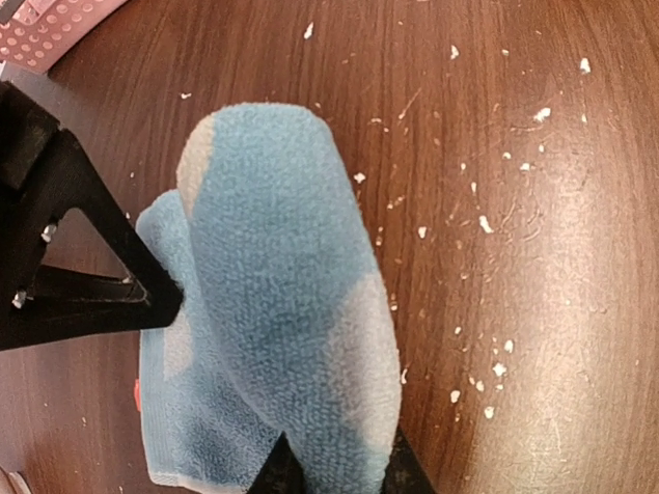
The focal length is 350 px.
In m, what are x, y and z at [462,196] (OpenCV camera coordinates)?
(0.044, -0.017, 0.109)

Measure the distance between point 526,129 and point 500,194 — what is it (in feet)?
0.088

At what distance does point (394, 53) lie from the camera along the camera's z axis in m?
0.122

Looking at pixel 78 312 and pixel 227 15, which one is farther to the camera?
pixel 227 15

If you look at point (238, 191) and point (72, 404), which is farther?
point (72, 404)

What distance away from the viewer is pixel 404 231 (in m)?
0.114

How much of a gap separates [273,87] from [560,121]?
0.114 meters

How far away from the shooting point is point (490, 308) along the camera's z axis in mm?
102

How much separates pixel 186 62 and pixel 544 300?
0.195 m

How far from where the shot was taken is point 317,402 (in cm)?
6.8

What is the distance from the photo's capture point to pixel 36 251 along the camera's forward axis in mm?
72

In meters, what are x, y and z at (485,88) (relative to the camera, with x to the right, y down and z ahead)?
(0.056, -0.058, 0.109)

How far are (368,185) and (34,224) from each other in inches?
4.09

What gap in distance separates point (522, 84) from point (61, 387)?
0.293 meters

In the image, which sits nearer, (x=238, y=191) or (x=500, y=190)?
(x=238, y=191)

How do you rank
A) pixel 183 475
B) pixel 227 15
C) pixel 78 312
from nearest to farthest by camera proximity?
pixel 78 312, pixel 183 475, pixel 227 15

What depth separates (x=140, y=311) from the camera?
0.363ft

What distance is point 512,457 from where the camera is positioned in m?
0.092

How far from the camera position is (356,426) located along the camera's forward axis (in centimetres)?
6.5

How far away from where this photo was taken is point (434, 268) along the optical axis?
10.9 centimetres

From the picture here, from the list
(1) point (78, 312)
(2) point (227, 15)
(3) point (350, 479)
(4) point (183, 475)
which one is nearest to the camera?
(3) point (350, 479)

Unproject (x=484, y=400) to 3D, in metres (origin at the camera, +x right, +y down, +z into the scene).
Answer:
(0.050, 0.050, 0.099)

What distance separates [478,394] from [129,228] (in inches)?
4.85
